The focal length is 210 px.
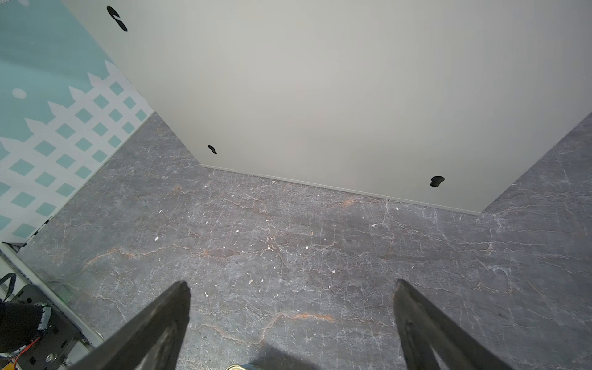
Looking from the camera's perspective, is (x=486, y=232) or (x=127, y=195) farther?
(x=127, y=195)

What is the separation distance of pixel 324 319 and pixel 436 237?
0.640 feet

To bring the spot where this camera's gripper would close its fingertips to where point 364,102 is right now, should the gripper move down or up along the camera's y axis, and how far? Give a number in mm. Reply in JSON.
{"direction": "up", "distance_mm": 124}

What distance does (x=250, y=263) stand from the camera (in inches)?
13.52

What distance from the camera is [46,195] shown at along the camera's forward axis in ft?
1.840

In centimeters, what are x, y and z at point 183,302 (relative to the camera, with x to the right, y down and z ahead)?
(-4.6, 5.0, 8.8)

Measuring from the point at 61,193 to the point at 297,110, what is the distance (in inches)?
29.28

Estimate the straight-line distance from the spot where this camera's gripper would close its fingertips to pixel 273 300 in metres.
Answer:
0.245

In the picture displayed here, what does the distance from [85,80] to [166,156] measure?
33.3 cm

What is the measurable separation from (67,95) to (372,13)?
2.577 ft

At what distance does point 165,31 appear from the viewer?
9.22 inches

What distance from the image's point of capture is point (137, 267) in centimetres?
38.6

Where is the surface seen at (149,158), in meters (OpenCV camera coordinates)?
(-0.384, -0.046, 0.561)

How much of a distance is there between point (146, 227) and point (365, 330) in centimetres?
44.1

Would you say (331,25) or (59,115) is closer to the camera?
(331,25)

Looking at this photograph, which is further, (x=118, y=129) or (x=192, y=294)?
(x=118, y=129)

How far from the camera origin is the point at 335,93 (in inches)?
8.83

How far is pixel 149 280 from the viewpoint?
367 millimetres

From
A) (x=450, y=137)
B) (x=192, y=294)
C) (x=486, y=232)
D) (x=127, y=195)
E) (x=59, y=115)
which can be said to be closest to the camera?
(x=450, y=137)

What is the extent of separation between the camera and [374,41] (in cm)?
17.4

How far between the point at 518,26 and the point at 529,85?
50 millimetres

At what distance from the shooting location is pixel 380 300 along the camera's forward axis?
278 mm

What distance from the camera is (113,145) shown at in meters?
0.676

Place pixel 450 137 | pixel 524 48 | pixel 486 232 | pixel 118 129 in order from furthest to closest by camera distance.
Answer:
1. pixel 118 129
2. pixel 486 232
3. pixel 450 137
4. pixel 524 48

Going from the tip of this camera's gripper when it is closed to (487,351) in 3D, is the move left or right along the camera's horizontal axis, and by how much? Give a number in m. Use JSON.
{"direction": "right", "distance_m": 0.052}

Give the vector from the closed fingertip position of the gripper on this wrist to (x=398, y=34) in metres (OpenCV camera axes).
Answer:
(0.087, -0.156, 0.071)

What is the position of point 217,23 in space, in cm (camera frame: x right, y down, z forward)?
(-7.3, -14.3, 20.6)
